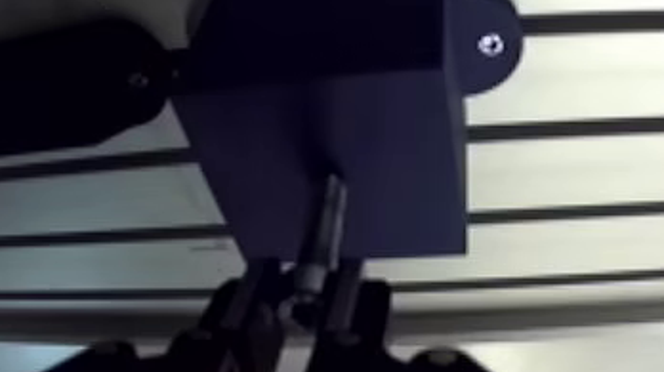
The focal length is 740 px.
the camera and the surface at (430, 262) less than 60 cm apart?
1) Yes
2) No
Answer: 1
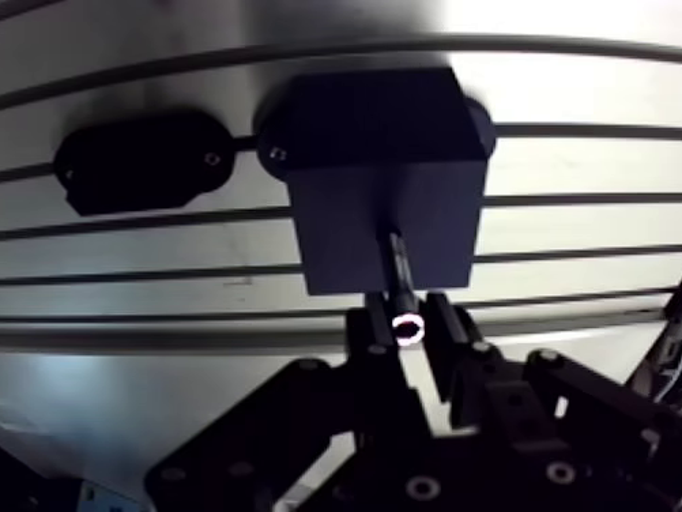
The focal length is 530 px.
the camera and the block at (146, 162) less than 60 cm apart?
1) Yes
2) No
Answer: 1
